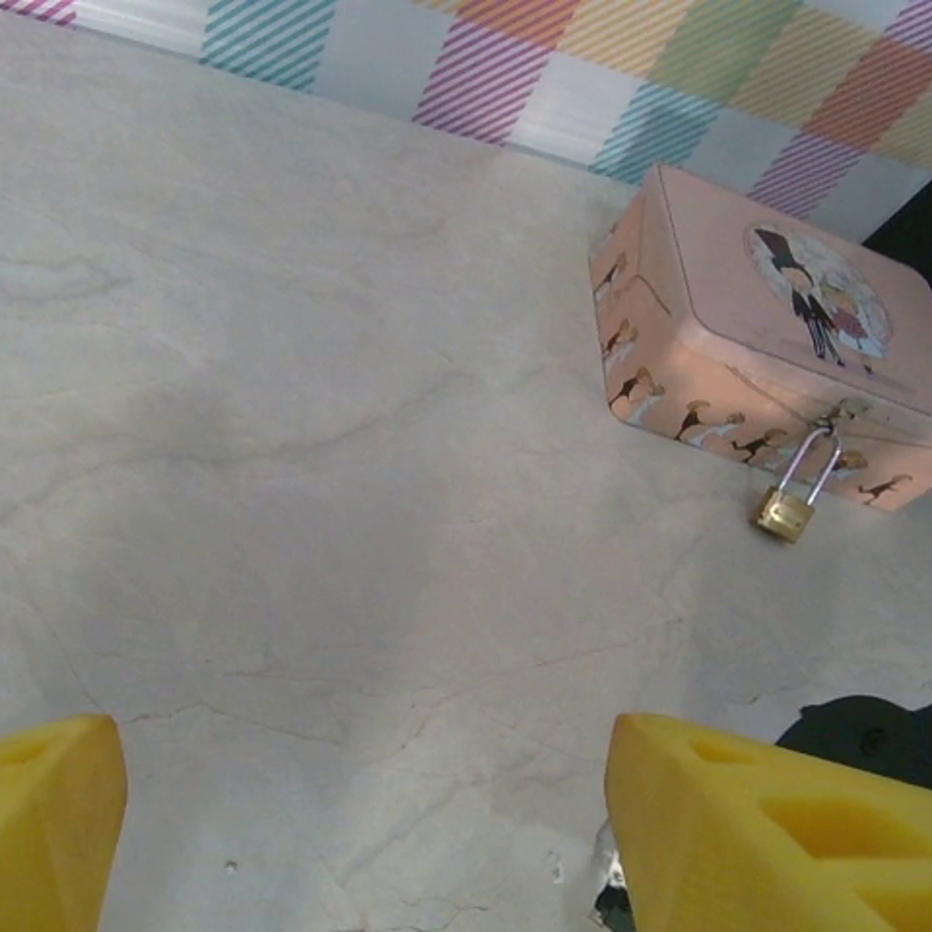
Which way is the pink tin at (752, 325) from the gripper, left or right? Right
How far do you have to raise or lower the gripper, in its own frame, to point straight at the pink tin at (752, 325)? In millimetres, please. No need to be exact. Down: 48 mm
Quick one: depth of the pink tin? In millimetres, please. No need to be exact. 447 mm
